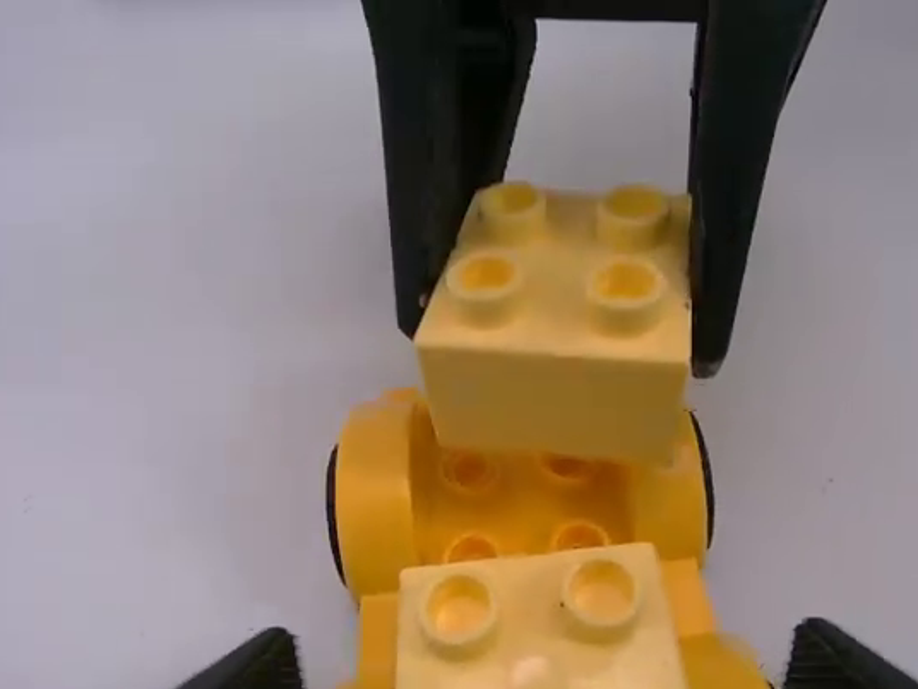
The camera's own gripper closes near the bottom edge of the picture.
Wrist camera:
Could you estimate how far the pale yellow block at (542, 681) is from the camera? (in cm) Number only.
Answer: 7.2
